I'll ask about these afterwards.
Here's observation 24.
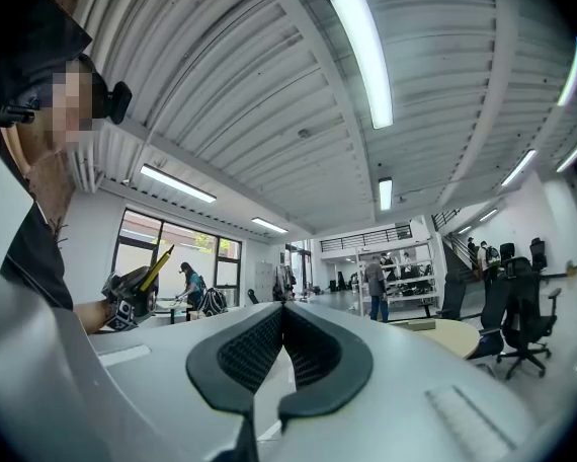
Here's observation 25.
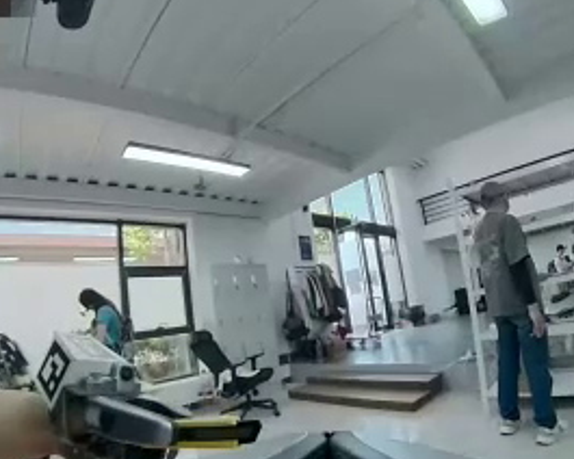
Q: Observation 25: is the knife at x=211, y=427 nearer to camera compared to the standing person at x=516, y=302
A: Yes.
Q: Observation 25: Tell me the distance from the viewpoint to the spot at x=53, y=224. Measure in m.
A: 3.76 m.
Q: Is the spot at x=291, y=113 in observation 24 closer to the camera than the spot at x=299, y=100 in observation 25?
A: Yes.
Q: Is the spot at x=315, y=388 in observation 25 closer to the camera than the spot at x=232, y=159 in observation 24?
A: No.
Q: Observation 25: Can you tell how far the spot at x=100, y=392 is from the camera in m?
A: 0.29 m.
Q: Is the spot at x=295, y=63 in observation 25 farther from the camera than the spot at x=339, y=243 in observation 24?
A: No.
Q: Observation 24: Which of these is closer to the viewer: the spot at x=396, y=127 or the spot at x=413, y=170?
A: The spot at x=396, y=127.
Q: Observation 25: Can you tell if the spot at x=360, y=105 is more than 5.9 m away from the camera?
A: No.
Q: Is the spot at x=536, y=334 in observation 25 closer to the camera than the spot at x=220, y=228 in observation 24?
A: Yes.
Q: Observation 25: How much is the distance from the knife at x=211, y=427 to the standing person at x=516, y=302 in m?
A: 2.03 m.
